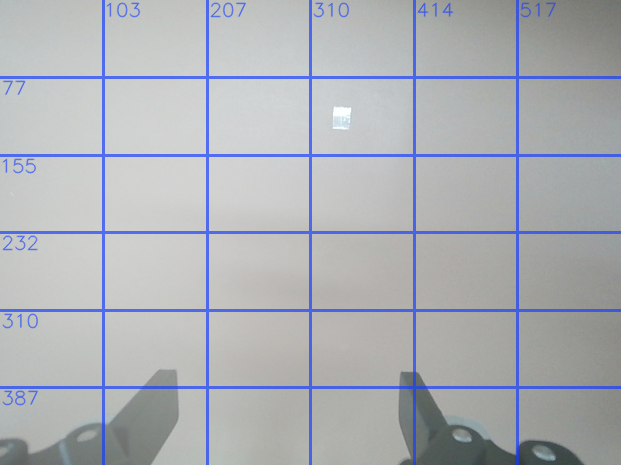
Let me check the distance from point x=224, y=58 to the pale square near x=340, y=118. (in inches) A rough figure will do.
7 inches
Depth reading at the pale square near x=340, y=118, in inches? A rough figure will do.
20 inches
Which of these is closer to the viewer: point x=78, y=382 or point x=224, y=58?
Point x=224, y=58
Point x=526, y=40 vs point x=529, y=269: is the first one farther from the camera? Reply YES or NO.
NO
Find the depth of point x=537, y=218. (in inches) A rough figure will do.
22 inches
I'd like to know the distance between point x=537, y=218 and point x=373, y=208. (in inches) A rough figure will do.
10 inches
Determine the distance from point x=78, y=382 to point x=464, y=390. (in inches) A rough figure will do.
25 inches
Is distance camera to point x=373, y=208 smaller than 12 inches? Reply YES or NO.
NO
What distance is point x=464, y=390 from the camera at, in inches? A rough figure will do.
25 inches
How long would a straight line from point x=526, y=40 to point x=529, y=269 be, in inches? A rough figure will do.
13 inches
